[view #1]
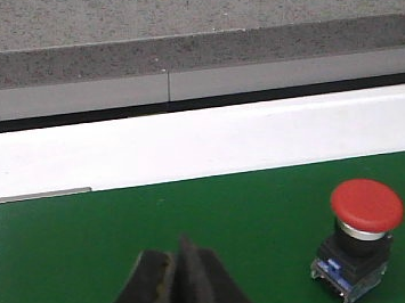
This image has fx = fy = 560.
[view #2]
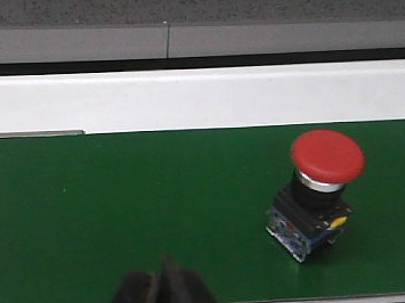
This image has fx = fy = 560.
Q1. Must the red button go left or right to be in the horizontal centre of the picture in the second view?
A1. left

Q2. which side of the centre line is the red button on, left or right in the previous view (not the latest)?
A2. right

